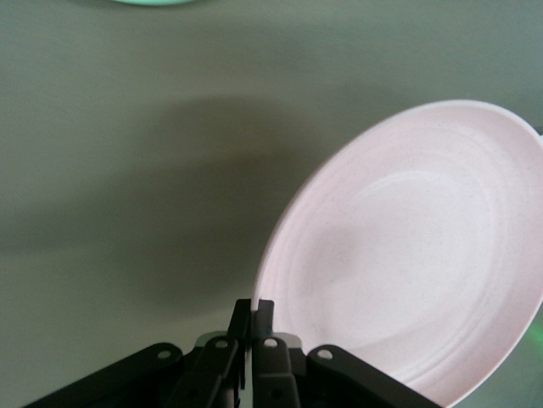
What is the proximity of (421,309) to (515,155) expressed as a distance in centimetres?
10.5

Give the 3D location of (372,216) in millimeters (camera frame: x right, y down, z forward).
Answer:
(53, 5, 178)

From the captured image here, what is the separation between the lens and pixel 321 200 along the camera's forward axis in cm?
16.0

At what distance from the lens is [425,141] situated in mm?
164

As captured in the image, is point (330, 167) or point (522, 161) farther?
point (522, 161)

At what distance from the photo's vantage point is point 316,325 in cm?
18.1

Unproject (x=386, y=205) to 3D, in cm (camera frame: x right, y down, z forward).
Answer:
(6.1, -0.1, 17.9)

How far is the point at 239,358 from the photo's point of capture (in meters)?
0.122

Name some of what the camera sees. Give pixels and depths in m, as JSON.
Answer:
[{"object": "pink plate", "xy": [415, 255], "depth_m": 0.195}]

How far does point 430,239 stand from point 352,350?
0.081 meters

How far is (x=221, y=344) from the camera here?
0.387ft

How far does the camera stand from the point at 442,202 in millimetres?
190

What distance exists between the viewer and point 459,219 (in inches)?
7.79

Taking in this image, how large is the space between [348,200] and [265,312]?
0.227ft

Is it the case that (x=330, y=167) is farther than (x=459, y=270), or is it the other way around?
(x=459, y=270)

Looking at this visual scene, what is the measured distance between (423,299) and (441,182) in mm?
75

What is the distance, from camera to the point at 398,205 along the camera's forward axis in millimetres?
181
